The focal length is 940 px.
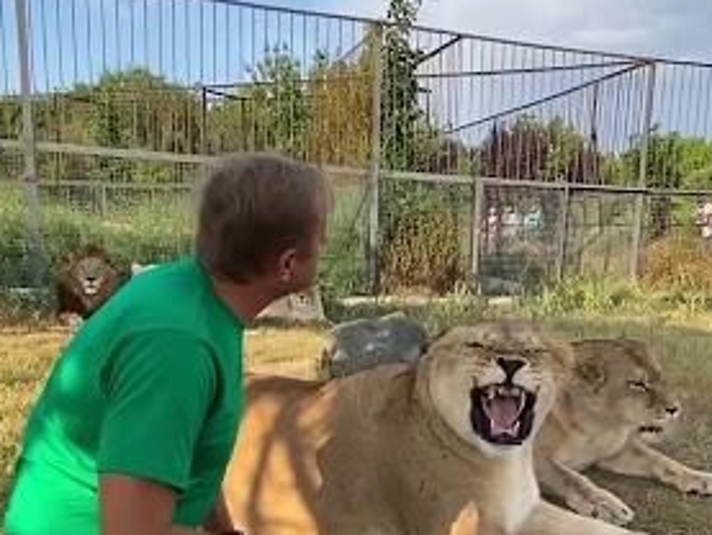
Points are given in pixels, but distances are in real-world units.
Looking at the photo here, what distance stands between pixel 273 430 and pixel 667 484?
242 centimetres

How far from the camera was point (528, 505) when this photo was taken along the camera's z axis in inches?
158

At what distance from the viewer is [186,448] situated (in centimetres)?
206

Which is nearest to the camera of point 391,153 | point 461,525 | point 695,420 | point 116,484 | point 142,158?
point 116,484

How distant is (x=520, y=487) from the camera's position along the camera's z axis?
155 inches

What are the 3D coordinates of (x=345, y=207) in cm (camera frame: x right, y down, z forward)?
(-13, -83, 1354)

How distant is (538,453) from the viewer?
5027 millimetres

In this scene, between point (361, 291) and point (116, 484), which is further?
point (361, 291)

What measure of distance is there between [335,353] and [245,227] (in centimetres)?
490

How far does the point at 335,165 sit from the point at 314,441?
9.75 meters

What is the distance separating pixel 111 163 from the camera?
40.8ft

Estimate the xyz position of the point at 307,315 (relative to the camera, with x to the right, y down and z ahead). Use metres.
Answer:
(-0.55, 0.55, 10.81)

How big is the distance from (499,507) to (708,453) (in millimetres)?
2552

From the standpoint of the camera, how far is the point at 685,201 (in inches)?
625

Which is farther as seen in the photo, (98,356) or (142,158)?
(142,158)

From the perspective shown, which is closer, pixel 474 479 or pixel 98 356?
pixel 98 356

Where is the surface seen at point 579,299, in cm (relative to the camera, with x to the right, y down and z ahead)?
(306, 44, 1270)

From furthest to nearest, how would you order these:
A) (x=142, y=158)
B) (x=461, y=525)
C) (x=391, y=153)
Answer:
(x=391, y=153) → (x=142, y=158) → (x=461, y=525)

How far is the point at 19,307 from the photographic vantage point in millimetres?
10323

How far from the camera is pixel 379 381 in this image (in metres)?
4.12

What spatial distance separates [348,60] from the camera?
45.1ft

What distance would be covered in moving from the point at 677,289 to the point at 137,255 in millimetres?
8002

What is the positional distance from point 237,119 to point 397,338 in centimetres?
755
